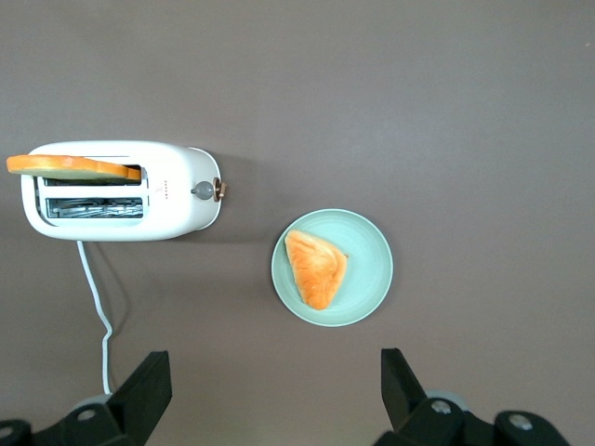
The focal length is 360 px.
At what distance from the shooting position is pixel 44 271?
63.3 cm

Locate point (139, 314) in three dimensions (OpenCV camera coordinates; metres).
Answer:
(-0.288, 0.162, 0.636)

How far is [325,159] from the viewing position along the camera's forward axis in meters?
0.590

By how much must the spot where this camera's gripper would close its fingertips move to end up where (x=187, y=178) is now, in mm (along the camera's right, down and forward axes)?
(-134, -110, 295)

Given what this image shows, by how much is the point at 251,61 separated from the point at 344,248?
13.40 inches

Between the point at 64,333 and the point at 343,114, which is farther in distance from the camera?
the point at 64,333

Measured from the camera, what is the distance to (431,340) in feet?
2.030

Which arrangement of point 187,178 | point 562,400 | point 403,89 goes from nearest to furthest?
point 187,178
point 403,89
point 562,400

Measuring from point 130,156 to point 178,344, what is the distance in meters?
0.360

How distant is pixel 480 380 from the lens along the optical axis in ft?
2.044

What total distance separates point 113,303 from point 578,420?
0.844 m

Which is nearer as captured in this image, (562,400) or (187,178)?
(187,178)

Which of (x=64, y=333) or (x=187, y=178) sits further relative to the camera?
(x=64, y=333)

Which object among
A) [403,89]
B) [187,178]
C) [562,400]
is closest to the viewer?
[187,178]

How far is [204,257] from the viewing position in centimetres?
61.8

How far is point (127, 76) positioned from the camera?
0.587m

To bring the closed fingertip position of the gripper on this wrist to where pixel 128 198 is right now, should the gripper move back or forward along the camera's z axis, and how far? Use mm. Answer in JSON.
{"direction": "forward", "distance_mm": 301}

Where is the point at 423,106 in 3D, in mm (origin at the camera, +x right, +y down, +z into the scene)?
(196, -189, 573)

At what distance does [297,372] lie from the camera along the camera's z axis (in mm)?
636

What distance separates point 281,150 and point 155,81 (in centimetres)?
23.6

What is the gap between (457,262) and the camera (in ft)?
1.971

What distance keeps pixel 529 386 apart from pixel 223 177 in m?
0.642

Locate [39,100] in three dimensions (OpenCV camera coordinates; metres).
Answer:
(-0.442, -0.208, 0.597)

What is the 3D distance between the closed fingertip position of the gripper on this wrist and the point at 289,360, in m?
0.515

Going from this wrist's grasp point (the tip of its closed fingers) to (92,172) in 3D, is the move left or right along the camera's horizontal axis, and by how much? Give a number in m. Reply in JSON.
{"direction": "left", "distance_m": 0.225}

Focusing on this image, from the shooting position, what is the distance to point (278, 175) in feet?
1.957

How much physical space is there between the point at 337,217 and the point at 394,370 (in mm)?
479
